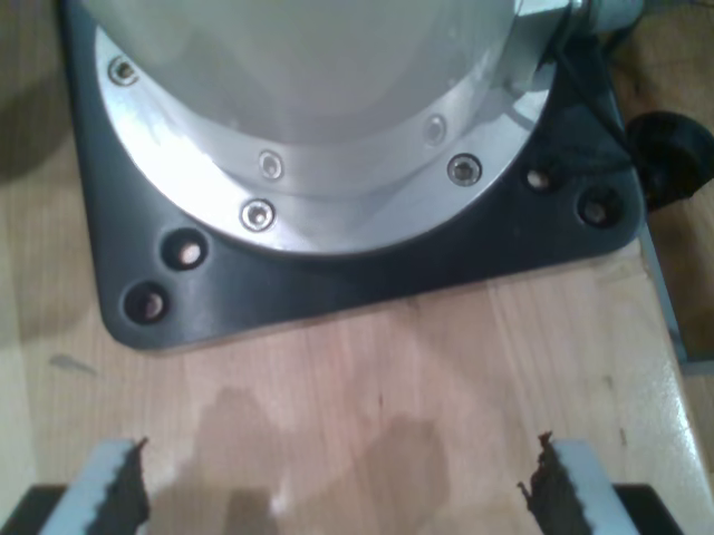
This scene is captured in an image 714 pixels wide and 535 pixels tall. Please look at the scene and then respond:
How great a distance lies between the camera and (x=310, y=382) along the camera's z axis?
0.18 meters

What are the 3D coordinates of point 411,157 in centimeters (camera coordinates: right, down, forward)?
(1.3, -2.8, 16.6)

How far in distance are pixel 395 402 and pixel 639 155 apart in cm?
9.1

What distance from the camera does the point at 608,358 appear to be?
0.18 m

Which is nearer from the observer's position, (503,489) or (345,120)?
(345,120)

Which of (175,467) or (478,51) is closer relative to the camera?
(478,51)

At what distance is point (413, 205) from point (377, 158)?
0.057ft

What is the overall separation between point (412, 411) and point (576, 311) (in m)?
0.05

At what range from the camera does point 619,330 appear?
180 mm

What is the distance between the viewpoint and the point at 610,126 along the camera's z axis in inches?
6.91

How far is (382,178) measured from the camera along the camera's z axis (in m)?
0.17

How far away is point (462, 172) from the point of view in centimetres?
17.3

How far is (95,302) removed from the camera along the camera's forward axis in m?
0.19

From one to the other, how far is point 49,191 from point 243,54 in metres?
0.11

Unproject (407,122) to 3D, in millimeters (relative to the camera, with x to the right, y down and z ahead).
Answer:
(11, -33, 149)

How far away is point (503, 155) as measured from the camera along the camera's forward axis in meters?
0.17

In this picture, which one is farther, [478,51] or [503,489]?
[503,489]

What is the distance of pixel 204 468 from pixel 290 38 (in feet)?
0.38

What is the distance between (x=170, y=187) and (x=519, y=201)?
91 millimetres

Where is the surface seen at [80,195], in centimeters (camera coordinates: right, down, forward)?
(-7.7, -2.2, 19.1)

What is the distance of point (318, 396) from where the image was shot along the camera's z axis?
0.589 ft
